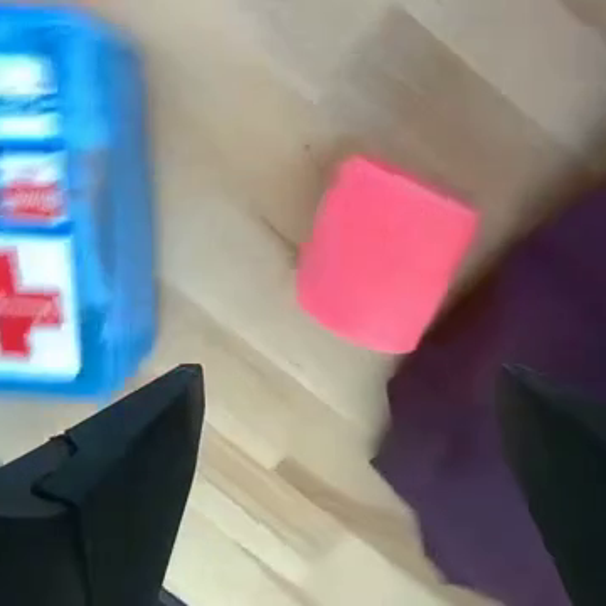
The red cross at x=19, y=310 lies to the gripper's left.
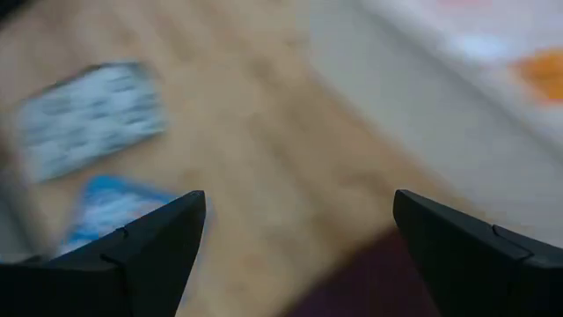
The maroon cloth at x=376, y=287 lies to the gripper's right.
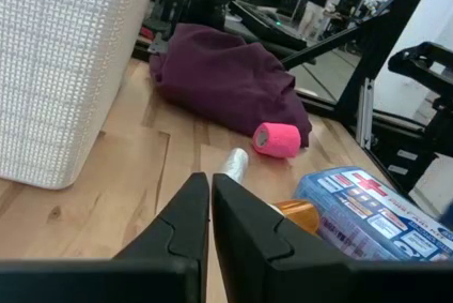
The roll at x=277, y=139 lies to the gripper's right.
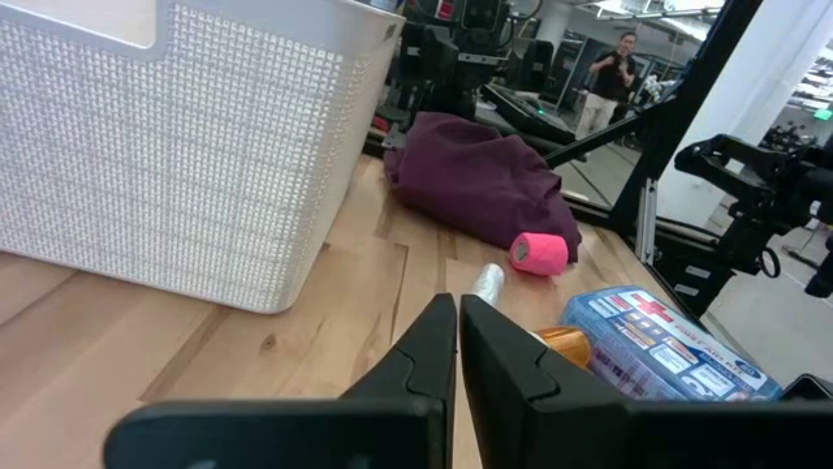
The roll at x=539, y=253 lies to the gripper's right.
